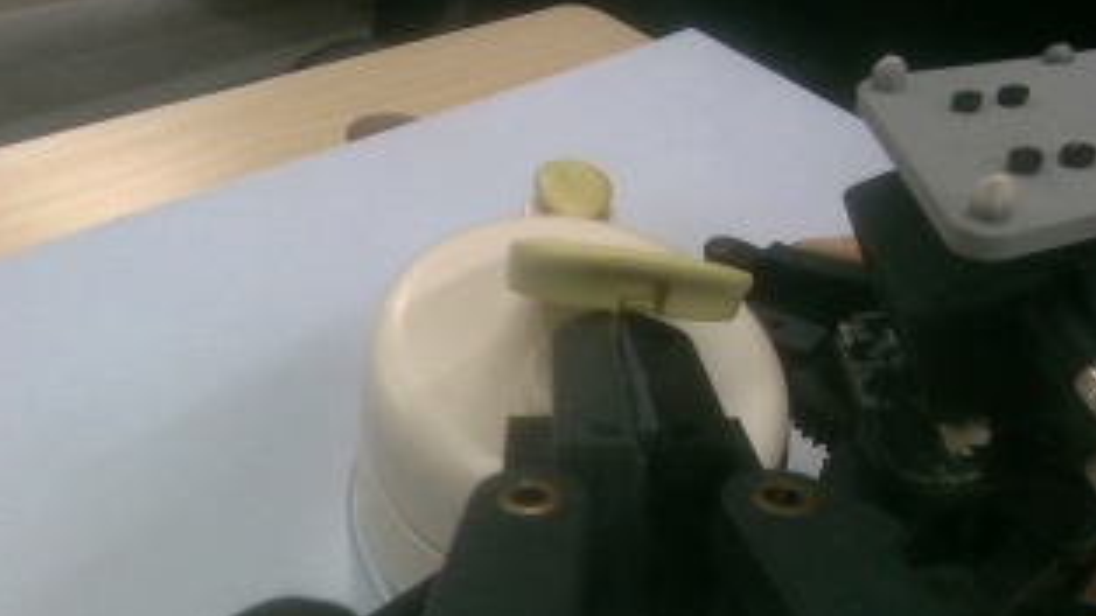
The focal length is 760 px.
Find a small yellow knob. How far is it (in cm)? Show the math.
Position in the image: (569, 187)
Edges: (533, 189), (611, 189)
Span in pixels = 611 - 533 = 78 px
Physical span: about 1.8 cm
Distance = focal length * physical span / span in pixels = 760 * 1.8 / 78 = 17.5 cm
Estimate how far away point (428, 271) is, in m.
0.142
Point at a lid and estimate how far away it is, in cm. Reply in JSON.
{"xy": [453, 337], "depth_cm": 12.8}
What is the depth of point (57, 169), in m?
0.351
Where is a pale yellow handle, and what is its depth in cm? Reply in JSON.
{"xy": [621, 278], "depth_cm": 10.1}
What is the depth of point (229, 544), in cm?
21.7
